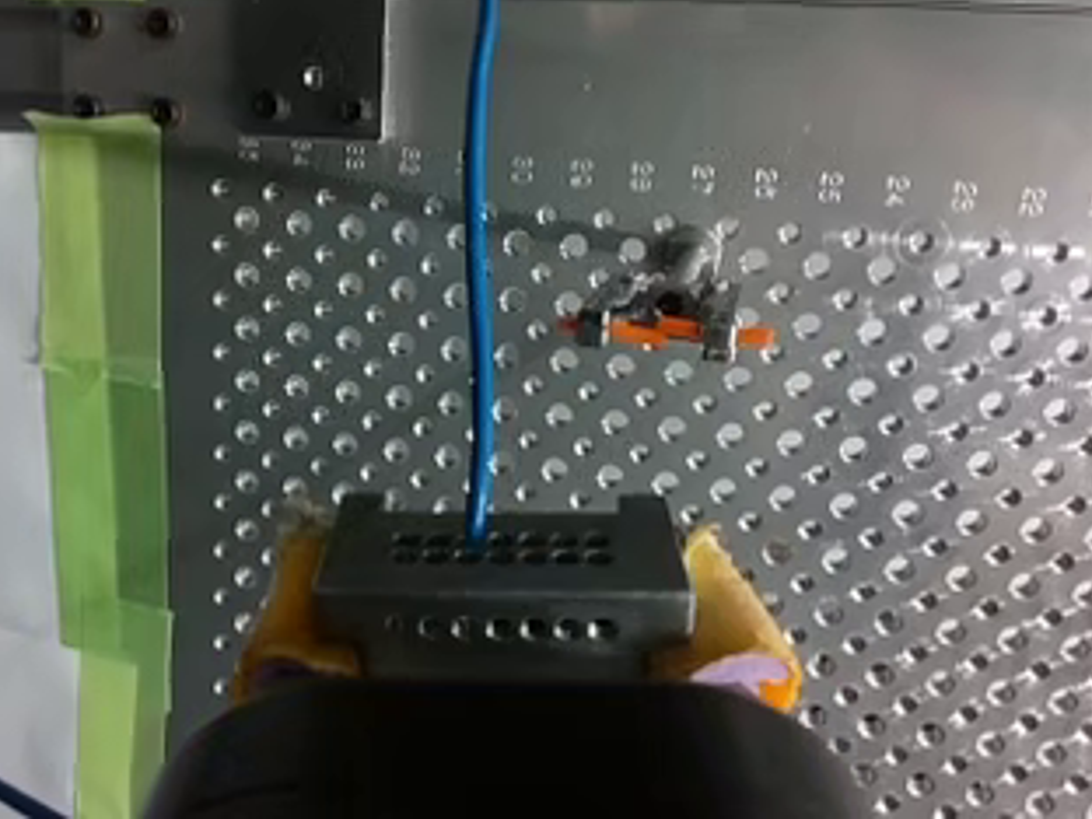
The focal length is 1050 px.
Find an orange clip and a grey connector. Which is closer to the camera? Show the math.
Orange clip: pixel (666, 323), depth ≈ 20.4 cm
Grey connector: pixel (502, 572), depth ≈ 12.6 cm
Compare the depths: 12.6 < 20.4
Answer: grey connector
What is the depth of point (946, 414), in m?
0.347
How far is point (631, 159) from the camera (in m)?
0.349
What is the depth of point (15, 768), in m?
0.474
